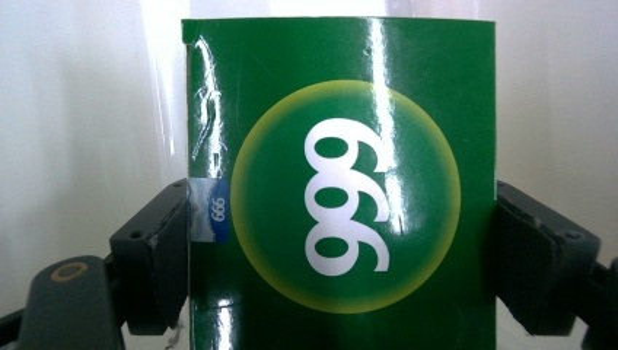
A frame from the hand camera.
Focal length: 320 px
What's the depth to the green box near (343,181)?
approximately 0.076 meters
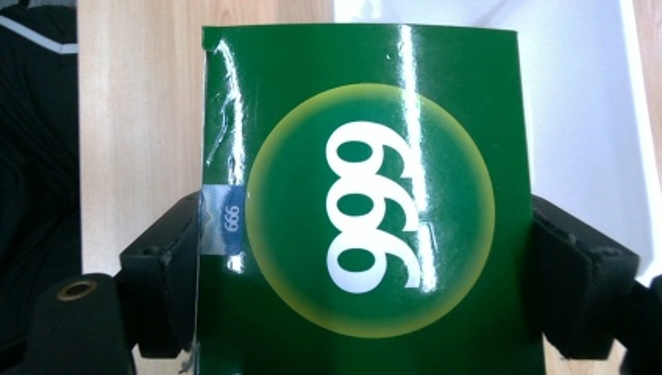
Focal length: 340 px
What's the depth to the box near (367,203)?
approximately 0.078 meters
